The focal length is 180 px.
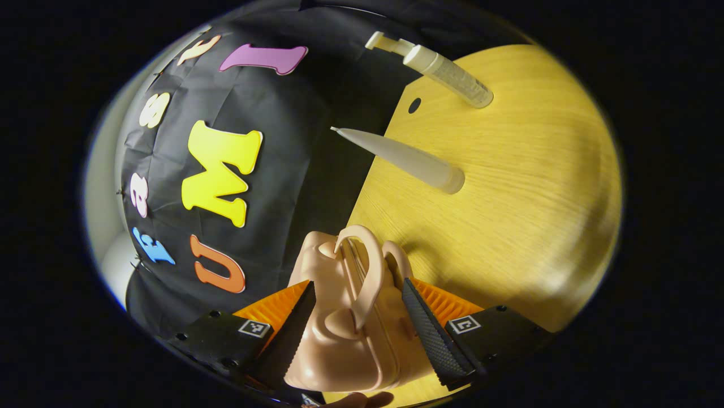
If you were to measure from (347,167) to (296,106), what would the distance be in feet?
0.82

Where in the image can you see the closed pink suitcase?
[345,317]

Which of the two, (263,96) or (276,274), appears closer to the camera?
(263,96)

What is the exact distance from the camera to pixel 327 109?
0.42 meters

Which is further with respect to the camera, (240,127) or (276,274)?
(276,274)

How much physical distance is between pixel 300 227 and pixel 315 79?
505 mm

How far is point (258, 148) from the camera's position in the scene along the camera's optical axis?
0.42 metres

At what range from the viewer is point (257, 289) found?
0.57 meters

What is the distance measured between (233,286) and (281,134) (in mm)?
706

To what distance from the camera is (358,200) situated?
529mm

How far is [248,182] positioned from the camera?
44.9cm

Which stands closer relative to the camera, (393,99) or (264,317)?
(264,317)

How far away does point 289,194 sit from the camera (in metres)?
0.48

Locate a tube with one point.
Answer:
(407, 158)

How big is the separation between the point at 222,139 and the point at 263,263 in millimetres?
487

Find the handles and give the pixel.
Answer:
(368,266)

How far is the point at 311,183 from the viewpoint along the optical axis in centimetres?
48.4

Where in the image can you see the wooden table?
(508, 226)

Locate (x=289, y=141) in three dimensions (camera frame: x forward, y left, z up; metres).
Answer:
(0.431, 0.194, 0.200)

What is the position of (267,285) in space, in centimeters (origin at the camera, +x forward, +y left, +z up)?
(56.5, 36.5, -35.2)

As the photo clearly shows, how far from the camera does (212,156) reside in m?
0.39
